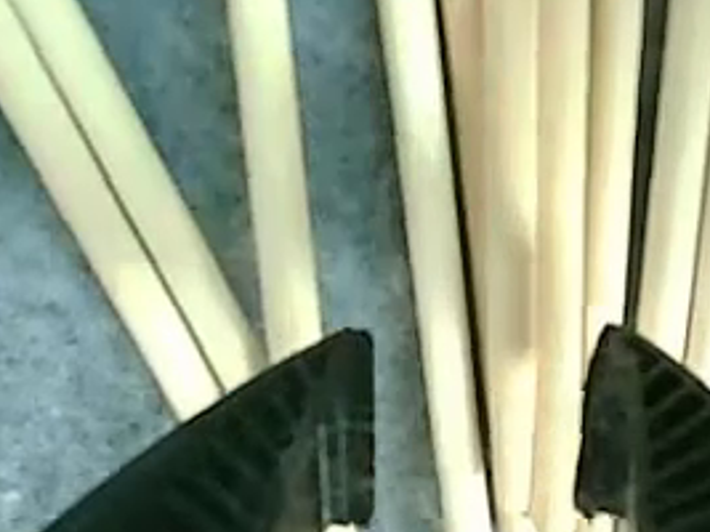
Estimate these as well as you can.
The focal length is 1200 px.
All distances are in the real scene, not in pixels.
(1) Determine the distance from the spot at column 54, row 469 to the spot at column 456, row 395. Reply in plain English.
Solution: About 2in apart.
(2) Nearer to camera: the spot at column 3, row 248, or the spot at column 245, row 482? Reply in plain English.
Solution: The spot at column 245, row 482.
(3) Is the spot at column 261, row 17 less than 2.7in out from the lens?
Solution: Nope
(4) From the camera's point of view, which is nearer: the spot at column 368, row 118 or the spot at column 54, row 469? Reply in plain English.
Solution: Pretty sure it's the spot at column 368, row 118.
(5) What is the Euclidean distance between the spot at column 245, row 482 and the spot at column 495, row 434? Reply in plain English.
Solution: About 2in, straight-line.
